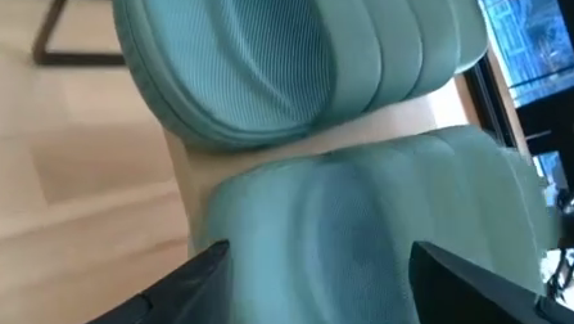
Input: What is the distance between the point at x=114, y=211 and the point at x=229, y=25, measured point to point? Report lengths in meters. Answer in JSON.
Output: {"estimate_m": 0.180}
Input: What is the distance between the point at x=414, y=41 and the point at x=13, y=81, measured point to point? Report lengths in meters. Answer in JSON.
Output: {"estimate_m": 0.236}
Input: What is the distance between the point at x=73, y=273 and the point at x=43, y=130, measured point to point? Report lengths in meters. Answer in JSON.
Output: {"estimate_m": 0.091}
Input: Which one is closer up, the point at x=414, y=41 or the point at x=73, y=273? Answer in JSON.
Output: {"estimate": "point at x=414, y=41"}
